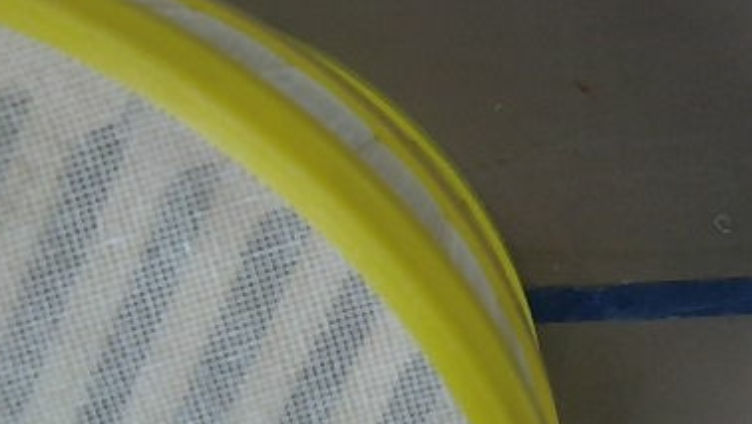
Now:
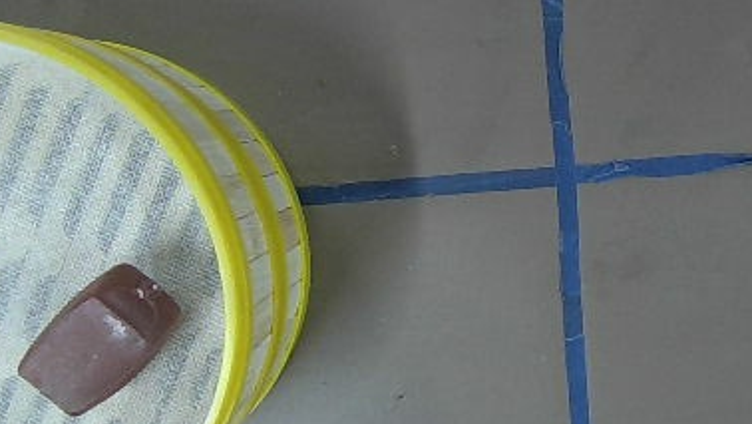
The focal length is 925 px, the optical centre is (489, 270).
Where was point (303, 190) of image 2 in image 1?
[535, 294]
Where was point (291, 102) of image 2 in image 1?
[522, 124]
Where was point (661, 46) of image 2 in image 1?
out of view
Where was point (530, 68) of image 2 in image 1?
out of view
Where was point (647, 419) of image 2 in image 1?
out of view
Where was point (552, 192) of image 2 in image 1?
out of view
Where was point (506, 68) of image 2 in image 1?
out of view
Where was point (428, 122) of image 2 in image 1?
out of view
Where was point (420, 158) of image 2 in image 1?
out of view
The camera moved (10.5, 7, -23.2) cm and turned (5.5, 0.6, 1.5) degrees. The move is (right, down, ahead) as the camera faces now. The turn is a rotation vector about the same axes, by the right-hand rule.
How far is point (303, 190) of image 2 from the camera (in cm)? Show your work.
In image 1: (535, 294)
Lens distortion: small
Corrected for the turn = (535, 294) rotated by (-5.5, -0.6, -1.5) degrees = (527, 382)
Disparity in x = 527 - 303 = 224 px
Pixels from centre = 527 - 489 = 38 px
Depth = (focal length * move right - pixels from centre * move ahead) / disparity = (925 * 10.5 - 38 * (-23.2)) / 224 = (9712.5 - (-881.6)) / 224 = 10594.1 / 224 = 47.3 cm
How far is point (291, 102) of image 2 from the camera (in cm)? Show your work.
In image 1: (522, 124)
Lens distortion: small
Corrected for the turn = (522, 124) rotated by (-5.5, -0.6, -1.5) degrees = (509, 213)
Disparity in x = 509 - 291 = 218 px
Pixels from centre = 509 - 489 = 20 px
Depth = (focal length * move right - pixels from centre * move ahead) / disparity = (925 * 10.5 - 20 * (-23.2)) / 218 = (9712.5 - (-464)) / 218 = 10176.5 / 218 = 46.7 cm
